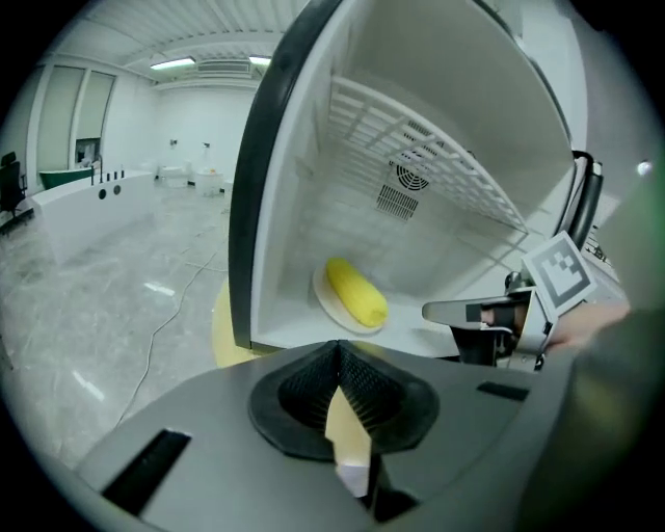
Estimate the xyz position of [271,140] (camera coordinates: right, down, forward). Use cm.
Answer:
(-3.5, -7.0, 7.1)

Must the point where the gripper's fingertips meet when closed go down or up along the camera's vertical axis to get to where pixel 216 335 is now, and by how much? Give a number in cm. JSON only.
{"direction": "down", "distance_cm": 4.9}

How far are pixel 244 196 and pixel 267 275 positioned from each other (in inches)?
2.91

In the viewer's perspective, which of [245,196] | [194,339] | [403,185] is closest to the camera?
[245,196]

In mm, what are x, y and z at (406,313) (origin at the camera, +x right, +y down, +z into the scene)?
(148, 97, 295)

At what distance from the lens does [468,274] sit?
0.273 meters

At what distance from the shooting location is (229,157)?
92.41 inches

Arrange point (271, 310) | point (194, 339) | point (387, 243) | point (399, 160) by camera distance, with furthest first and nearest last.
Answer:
point (194, 339) > point (387, 243) > point (399, 160) > point (271, 310)

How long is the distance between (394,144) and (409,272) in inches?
11.44

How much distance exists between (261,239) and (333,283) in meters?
0.184

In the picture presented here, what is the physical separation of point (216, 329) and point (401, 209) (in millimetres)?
396

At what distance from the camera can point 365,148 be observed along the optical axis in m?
0.229

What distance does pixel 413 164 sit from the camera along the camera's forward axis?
213 mm

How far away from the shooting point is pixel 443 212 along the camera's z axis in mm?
303

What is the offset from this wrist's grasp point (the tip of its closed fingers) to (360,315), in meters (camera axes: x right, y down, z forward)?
(0.030, 0.019, 0.109)

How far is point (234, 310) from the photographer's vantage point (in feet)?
0.439

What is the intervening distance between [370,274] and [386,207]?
0.507ft

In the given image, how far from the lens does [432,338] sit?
0.250 m

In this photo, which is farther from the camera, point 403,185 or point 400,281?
point 400,281

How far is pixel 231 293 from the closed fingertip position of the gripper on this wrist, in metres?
0.104

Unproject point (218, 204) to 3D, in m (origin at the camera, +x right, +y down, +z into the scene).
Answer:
(-1.923, -1.029, 2.183)

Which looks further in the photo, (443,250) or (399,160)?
(443,250)

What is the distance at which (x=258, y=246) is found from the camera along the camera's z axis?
0.345 feet

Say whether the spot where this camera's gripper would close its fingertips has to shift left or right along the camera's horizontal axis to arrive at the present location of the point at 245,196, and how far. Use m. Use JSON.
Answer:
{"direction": "left", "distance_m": 0.063}

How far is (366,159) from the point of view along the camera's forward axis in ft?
0.815

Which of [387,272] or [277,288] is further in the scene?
[387,272]

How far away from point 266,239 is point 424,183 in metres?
0.316
